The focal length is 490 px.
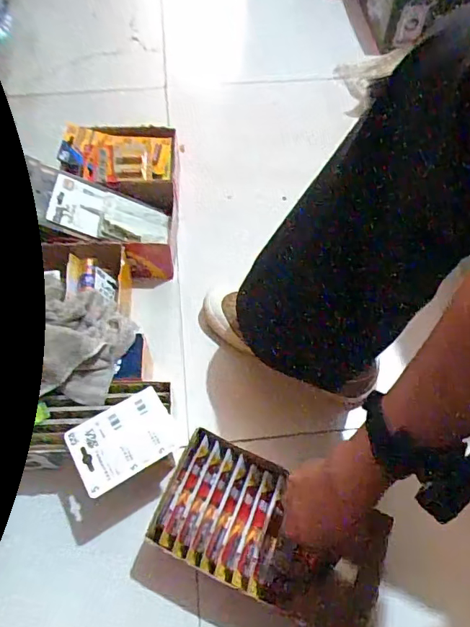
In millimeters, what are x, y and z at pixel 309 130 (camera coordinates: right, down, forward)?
(161, -396, 1050)

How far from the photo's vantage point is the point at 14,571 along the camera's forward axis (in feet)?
1.912

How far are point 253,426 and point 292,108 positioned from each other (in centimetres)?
68.9

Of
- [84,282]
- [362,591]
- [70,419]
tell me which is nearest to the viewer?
[362,591]

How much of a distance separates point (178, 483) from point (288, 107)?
800mm

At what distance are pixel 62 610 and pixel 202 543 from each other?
0.194m

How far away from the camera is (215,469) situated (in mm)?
590

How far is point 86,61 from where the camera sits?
1.114 meters

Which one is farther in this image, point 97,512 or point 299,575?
point 97,512

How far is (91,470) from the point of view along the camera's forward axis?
548 millimetres

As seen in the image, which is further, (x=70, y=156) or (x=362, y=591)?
(x=70, y=156)

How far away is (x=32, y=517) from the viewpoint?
2.011ft

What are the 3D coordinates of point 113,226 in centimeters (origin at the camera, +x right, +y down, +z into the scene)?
(-18.4, -13.1, 73.6)

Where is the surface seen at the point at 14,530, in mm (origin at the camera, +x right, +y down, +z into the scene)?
(-272, 268, 602)

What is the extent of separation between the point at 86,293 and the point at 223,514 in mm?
353

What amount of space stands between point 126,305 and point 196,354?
0.462ft

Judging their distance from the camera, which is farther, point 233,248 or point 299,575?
point 233,248

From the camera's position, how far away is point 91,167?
838 mm

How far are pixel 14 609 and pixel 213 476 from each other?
0.273 meters

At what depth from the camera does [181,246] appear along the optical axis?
2.757 feet

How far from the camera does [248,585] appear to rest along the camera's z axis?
1.731 feet

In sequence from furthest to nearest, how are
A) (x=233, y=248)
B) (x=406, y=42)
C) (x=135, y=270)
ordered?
(x=406, y=42) > (x=233, y=248) > (x=135, y=270)

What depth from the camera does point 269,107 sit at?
102.0cm
